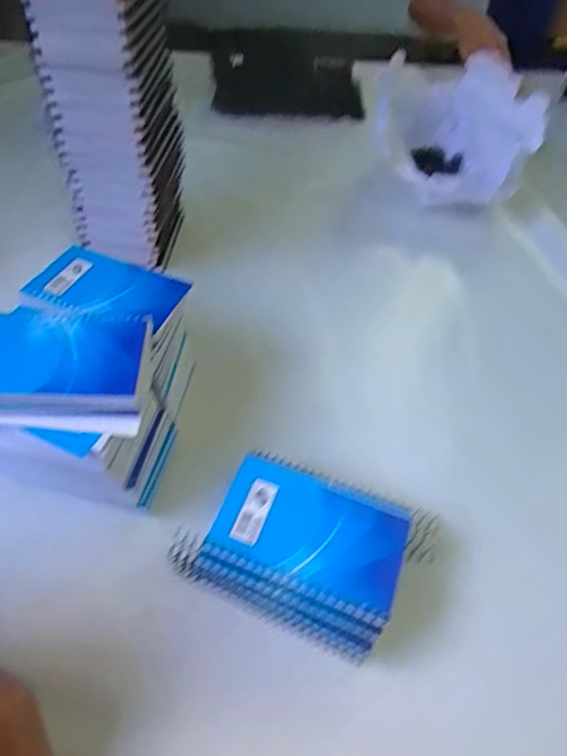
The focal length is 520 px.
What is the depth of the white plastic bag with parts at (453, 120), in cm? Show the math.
Edges: (374, 126), (546, 126)
True size ≈ 24.5 cm
Size in pixels = 546 − 374 = 172 px
Depth = focal length × true size / size in pixels = 520 × 24.5 / 172 = 74.1 cm
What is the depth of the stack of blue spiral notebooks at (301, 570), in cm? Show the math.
Edges: (177, 533), (381, 635)
True size ≈ 17.1 cm
Size in pixels = √((381 − 177)² + (635 − 533)²) = 228 px
Depth = focal length × true size / size in pixels = 520 × 17.1 / 228 = 39.0 cm
